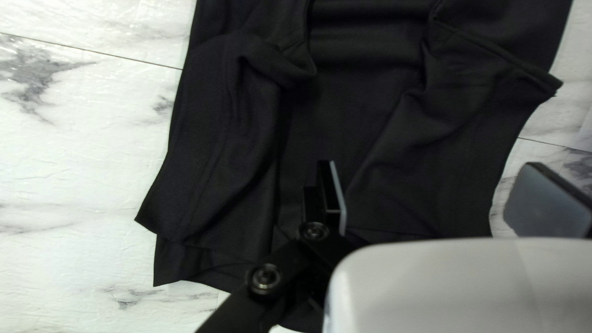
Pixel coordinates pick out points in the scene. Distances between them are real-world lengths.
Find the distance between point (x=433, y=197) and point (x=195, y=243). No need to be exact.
200 millimetres.
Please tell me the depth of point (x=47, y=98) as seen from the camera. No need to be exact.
221 millimetres.
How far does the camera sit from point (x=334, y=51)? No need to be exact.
240 millimetres.
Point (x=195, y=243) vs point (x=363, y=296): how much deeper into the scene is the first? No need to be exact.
183 millimetres.
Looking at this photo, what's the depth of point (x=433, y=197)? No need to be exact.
278 millimetres.
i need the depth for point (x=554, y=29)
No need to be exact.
248 millimetres.
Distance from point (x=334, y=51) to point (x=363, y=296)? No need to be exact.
207 millimetres.
